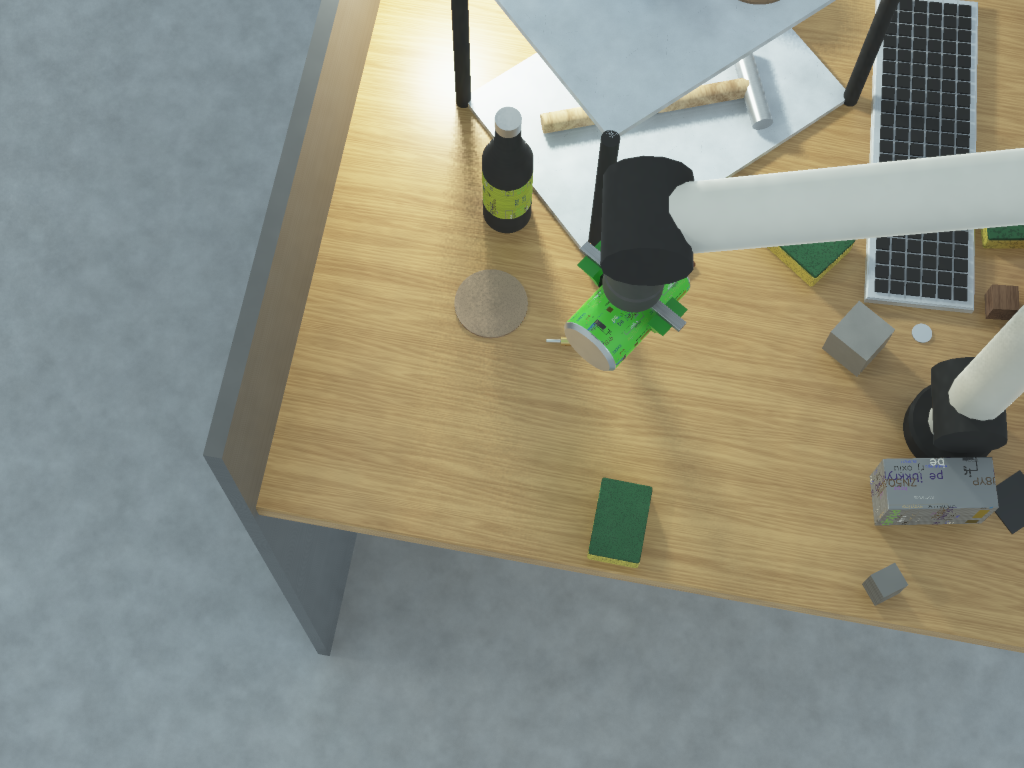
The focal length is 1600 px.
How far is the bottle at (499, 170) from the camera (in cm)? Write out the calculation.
Real size ~ 5.7 cm
Edge pixels: (482, 170), (532, 170)
Size in pixels = 532 - 482 = 50 px
Depth = focal length * real size / size in pixels = 1600 * 5.7 / 50 = 182.4 cm
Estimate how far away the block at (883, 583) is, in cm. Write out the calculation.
Real size ~ 4.4 cm
Edge pixels: (867, 593), (901, 574)
Size in pixels = sqrt((901 - 867)**2 + (593 - 574)**2) = 39 px
Depth = focal length * real size / size in pixels = 1600 * 4.4 / 39 = 180.5 cm
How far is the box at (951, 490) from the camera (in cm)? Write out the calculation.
Real size ~ 13.6 cm
Edge pixels: (871, 492), (996, 489)
Size in pixels = sqrt((996 - 871)**2 + (492 - 489)**2) = 125 px
Depth = focal length * real size / size in pixels = 1600 * 13.6 / 125 = 174.1 cm
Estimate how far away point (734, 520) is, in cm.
184.6
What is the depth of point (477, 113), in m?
2.013
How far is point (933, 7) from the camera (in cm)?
206.3
